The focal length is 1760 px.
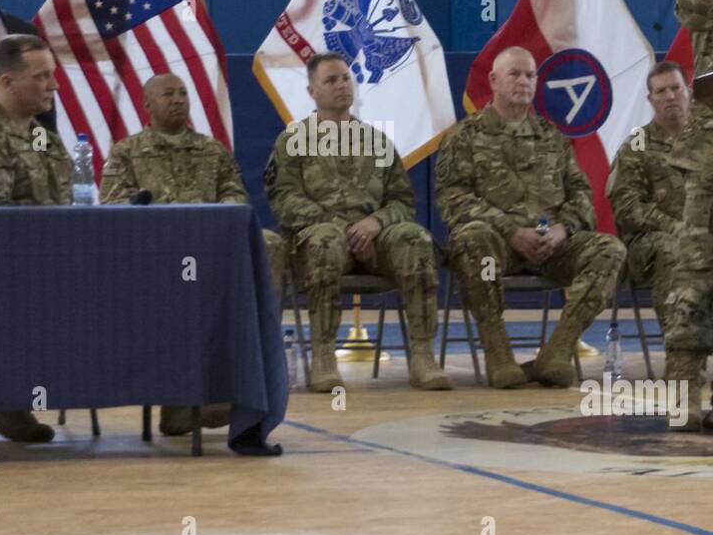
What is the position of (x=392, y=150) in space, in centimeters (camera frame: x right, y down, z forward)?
(15, -48, 724)

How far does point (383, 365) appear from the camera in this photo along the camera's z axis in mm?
8195

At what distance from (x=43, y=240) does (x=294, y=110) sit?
4100 millimetres

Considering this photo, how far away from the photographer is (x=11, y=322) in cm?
481

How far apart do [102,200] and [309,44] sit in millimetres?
2438

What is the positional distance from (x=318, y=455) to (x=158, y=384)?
0.49m

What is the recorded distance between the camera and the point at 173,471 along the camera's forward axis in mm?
4666

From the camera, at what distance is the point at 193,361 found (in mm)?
4908

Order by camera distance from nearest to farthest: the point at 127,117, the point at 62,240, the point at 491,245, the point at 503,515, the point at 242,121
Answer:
the point at 503,515, the point at 62,240, the point at 491,245, the point at 127,117, the point at 242,121

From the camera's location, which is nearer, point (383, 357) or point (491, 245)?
point (491, 245)

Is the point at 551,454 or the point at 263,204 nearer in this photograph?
the point at 551,454

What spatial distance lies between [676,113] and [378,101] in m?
1.92

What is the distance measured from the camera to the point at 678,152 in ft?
18.0

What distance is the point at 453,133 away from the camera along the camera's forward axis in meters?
7.31

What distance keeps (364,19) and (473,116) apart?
197 cm

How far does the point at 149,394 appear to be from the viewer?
4887 mm

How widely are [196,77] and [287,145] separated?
135 centimetres

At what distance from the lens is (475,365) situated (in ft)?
23.6

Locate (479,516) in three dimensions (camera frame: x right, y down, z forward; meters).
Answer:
(0.26, 0.53, 3.77)

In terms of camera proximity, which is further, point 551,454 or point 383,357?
point 383,357

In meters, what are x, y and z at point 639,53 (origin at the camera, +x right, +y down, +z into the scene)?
(1.52, -1.15, 9.46)

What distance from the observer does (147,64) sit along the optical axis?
8307 mm

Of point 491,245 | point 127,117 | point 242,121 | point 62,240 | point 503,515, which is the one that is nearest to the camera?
point 503,515
